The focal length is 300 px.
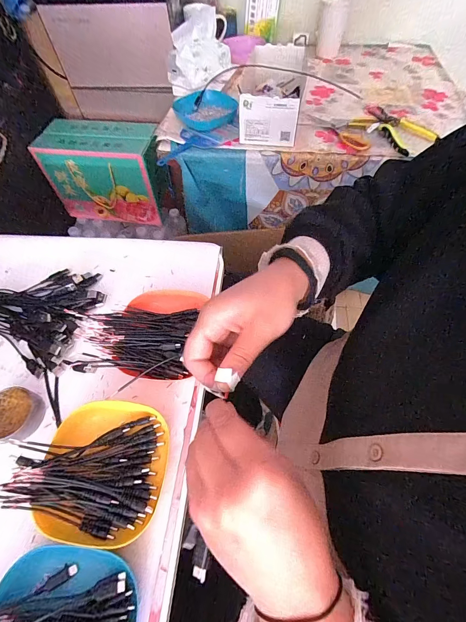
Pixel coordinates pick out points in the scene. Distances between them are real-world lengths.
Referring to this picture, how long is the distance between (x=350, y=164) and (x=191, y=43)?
1.523ft

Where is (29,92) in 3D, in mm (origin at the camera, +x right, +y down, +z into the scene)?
(-530, -570, 774)

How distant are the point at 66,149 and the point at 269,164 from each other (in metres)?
0.531

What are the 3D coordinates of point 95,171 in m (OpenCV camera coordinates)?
(-0.378, -0.382, 0.816)

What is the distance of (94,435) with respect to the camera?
35.6 centimetres

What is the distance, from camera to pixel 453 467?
180 mm

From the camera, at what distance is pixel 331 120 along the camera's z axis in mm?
686

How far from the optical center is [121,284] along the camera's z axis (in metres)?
0.490

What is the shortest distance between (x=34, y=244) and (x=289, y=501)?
23.61 inches

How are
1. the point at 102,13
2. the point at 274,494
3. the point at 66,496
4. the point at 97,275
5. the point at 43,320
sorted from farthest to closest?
the point at 102,13 → the point at 97,275 → the point at 43,320 → the point at 66,496 → the point at 274,494

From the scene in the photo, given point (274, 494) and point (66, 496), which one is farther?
point (66, 496)

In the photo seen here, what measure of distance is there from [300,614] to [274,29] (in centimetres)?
116.4

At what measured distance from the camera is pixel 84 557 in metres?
0.306

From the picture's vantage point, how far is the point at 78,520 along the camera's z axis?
30.6cm

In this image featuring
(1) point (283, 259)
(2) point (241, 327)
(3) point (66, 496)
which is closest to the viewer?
(2) point (241, 327)

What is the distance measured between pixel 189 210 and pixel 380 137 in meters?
0.476

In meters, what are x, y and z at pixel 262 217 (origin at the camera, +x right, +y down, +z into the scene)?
(0.078, -0.248, 0.790)

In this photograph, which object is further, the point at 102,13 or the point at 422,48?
the point at 422,48

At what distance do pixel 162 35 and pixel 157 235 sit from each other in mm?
483

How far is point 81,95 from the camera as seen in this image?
0.816 meters

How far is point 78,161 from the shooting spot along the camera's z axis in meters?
0.796

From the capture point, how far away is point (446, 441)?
0.616ft

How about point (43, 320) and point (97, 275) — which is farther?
point (97, 275)
